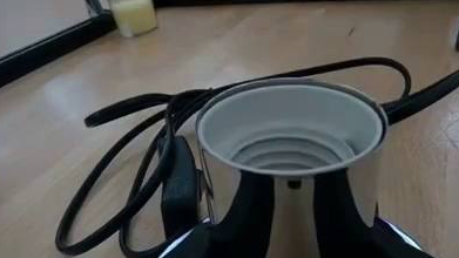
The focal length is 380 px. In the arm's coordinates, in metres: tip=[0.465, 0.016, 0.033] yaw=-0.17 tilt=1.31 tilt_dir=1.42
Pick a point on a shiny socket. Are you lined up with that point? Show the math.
Shiny socket: at (289, 183)
Going straight down, the gripper lands at: (288, 242)
Offset right in the picture ≈ 0.000 m
Offset up in the picture ≈ -0.019 m, ignoring height (the point only appears above the landing spot because of the viewpoint)
Picture right, in the arm's axes = (cos(yaw), sin(yaw)) = (cos(-0.17), sin(-0.17)) = (0.986, -0.169)
Picture up, in the arm's axes = (-sin(yaw), cos(yaw)) = (0.169, 0.986)
Move = offset right · picture right + offset up · picture up = 0.000 · (0.986, -0.169) + (-0.019) · (0.169, 0.986) = (-0.003, -0.019) m
Goal = tip + move = (0.465, 0.016) + (-0.003, -0.019) = (0.462, -0.003) m
Distance to move = √((-0.003)² + (-0.019)²) = 0.019 m
Lined up (within 0.02 m)? 0.019 < 0.02, so yes
